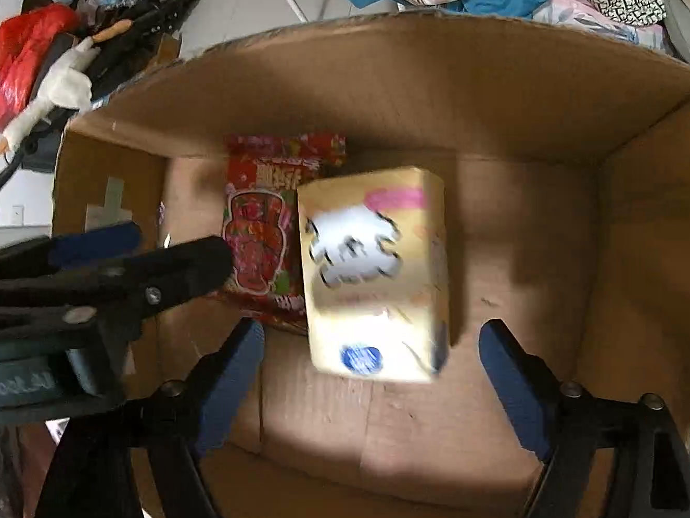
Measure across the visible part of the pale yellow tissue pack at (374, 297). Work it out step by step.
True size: about 8.8 cm
Endpoints: (369, 173), (378, 379)
Apparent size = sqrt((378 - 369)^2 + (379 - 173)^2) = 206 px
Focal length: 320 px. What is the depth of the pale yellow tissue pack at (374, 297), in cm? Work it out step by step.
Depth = focal length * true size / apparent size = 320 * 8.8 / 206 = 13.7 cm
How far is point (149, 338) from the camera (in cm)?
22.1
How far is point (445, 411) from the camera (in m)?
0.165
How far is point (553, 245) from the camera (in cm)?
15.0
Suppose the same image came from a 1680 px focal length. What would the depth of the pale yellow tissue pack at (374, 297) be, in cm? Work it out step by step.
Depth = focal length * true size / apparent size = 1680 * 8.8 / 206 = 71.8 cm
